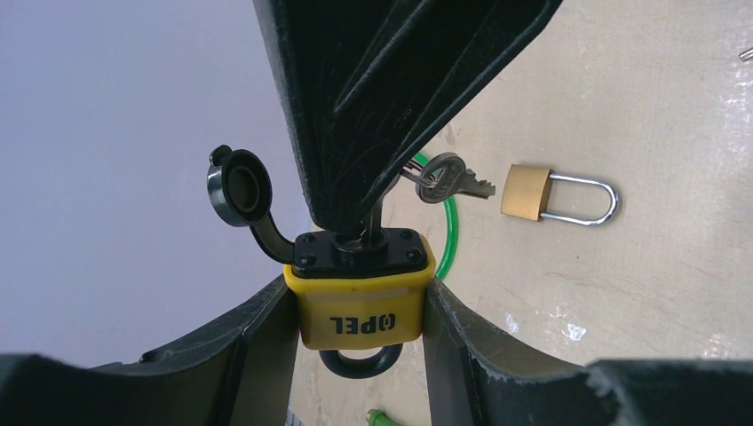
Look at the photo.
Measured side to side, is the small brass padlock seen at <527, 191> larger than 80 mm?
=> No.
Let me know the depth of the key seen at <455, 177>. No need to be exact.
=> The distance from the camera to the key seen at <455, 177> is 131 mm.
Give the 3D distance separating the small brass padlock seen at <527, 191> and the key seen at <455, 177>. No need to be exact.
=> From the small brass padlock seen at <527, 191> to the key seen at <455, 177> it is 301 mm.
What would the small brass padlock seen at <527, 191> measure tip to tip? No need to be exact.
=> Tip to tip, the small brass padlock seen at <527, 191> measures about 111 mm.
